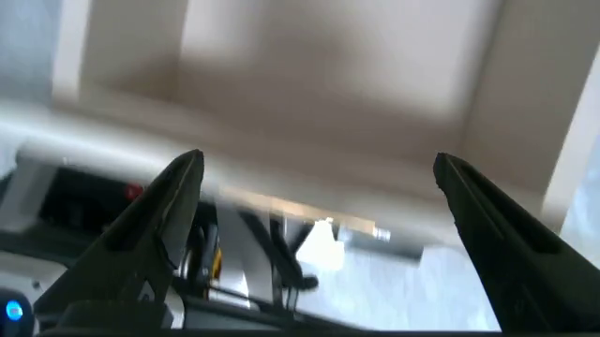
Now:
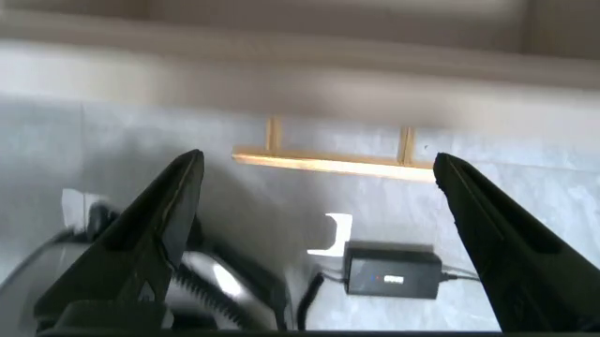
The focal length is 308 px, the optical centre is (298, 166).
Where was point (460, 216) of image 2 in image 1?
on the gripper
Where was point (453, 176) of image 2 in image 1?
on the gripper
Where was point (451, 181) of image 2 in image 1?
on the gripper
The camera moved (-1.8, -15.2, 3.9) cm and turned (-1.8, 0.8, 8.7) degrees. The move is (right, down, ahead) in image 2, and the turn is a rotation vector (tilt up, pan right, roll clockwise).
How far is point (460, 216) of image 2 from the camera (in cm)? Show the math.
Match in image 1: it moves with the camera, so can't triangulate
Depth ≈ 11.3 cm
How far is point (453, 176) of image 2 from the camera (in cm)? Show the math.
Match in image 1: it moves with the camera, so can't triangulate
Depth ≈ 11.7 cm
